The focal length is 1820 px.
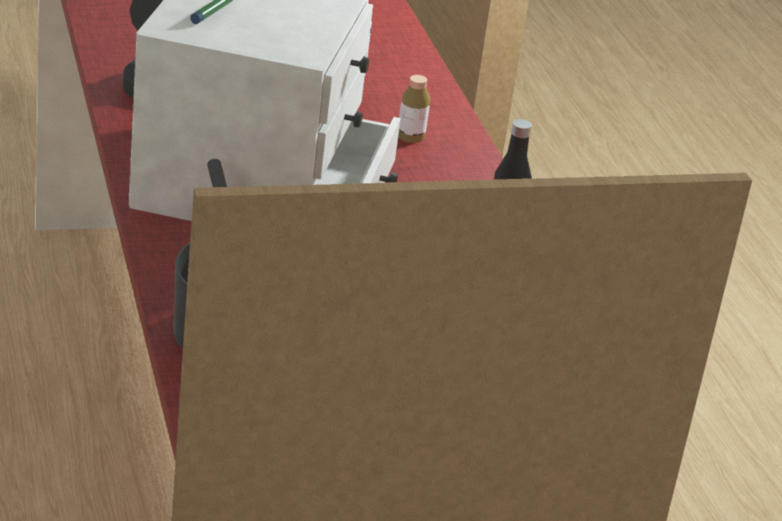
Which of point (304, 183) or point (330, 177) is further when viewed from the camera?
point (330, 177)

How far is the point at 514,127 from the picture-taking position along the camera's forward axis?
2828mm

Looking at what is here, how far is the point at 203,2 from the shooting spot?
2897 mm

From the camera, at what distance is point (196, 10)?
2868 millimetres

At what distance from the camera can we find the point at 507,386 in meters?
2.42

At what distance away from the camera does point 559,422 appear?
247.9 centimetres

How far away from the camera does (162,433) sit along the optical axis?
3687mm

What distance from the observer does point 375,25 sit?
364.0cm

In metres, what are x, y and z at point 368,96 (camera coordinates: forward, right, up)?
(3.369, -0.041, 0.304)

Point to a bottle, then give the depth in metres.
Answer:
[414, 111], 3.200 metres

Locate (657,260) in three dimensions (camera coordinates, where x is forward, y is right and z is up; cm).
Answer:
(237.0, 34.8, 0.1)

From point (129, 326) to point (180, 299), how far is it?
4.736 feet

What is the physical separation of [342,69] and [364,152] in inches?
12.50

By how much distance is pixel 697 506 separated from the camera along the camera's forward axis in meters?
3.69

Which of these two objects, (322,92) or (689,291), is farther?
(322,92)

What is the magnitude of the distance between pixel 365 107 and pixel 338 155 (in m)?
0.22

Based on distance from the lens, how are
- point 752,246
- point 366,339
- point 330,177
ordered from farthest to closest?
point 752,246
point 330,177
point 366,339

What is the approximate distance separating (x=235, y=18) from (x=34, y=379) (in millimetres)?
1228
